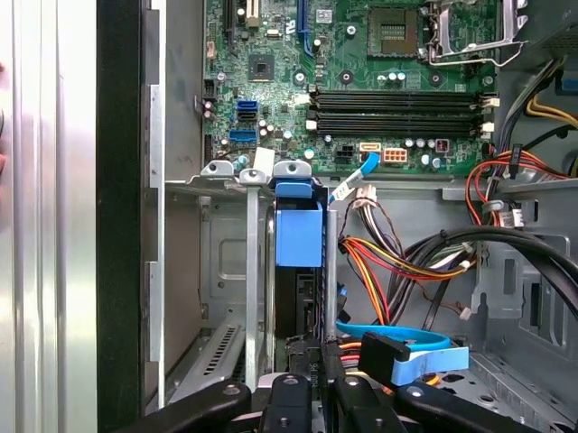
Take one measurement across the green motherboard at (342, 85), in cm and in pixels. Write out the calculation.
Physical size: about 24.2 cm
Edges: (205, 84), (493, 88)
Apparent size = sqrt((493 - 205)^2 + (88 - 84)^2) = 288 px
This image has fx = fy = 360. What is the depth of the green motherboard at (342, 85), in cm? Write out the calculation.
Distance = focal length * physical size / apparent size = 360 * 24.2 / 288 = 30.2 cm
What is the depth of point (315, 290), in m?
0.171
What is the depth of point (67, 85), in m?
0.322
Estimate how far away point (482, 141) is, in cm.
30.1
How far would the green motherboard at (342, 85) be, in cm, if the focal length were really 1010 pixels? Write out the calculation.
Distance = focal length * physical size / apparent size = 1010 * 24.2 / 288 = 84.9 cm
